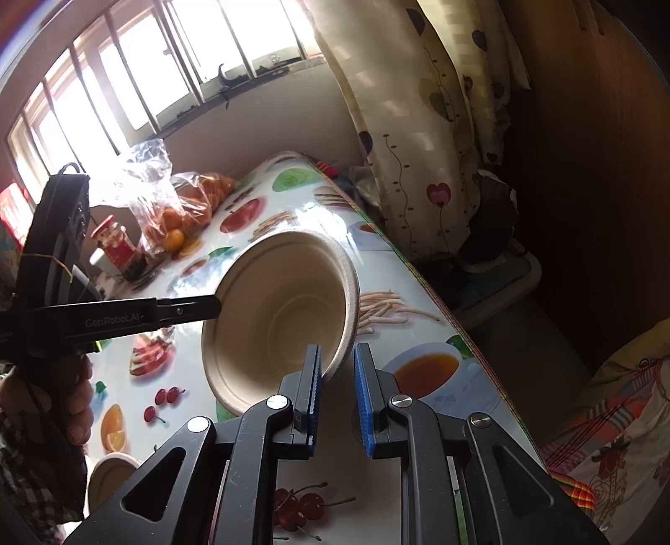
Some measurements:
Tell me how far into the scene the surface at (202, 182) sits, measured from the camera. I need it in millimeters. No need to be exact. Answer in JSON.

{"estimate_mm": 430}

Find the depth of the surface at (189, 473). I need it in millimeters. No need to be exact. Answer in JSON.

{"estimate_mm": 45}

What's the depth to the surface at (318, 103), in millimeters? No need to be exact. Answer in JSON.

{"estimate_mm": 522}

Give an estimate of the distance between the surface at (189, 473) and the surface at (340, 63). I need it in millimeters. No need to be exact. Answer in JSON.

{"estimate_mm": 481}

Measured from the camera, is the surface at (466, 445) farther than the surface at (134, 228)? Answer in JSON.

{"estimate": false}

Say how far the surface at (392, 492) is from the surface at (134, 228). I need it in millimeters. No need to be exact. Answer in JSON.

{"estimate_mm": 780}

